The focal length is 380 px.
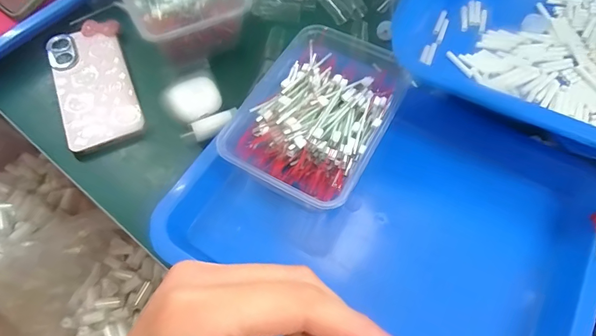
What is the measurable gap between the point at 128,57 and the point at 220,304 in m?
0.395

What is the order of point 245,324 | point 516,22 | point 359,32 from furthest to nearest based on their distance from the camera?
point 359,32, point 516,22, point 245,324

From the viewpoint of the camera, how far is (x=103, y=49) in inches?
17.02

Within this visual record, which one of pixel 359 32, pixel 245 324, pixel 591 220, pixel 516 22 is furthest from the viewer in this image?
pixel 359 32

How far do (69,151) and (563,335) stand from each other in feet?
1.493

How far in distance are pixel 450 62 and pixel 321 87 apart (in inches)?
4.46

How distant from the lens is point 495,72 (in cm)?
32.8

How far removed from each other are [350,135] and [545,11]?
0.223 metres

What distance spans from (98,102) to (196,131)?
0.115m

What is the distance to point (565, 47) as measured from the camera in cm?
33.7

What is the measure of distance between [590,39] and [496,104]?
4.53 inches

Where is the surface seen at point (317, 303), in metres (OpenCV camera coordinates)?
(0.007, 0.047, 0.134)

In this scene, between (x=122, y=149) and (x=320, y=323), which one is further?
(x=122, y=149)

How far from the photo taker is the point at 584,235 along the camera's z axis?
1.020ft

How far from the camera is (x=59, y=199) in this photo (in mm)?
764

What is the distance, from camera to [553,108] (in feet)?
1.014

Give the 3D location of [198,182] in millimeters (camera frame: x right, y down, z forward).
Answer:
(-88, 13, 337)

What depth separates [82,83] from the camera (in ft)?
1.327

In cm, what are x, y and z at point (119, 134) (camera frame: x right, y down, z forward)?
(-18.0, -3.3, 38.4)

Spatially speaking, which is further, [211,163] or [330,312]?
[211,163]

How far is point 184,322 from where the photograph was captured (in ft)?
0.401

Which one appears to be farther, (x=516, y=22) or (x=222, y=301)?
(x=516, y=22)

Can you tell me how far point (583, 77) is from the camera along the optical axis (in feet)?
1.048
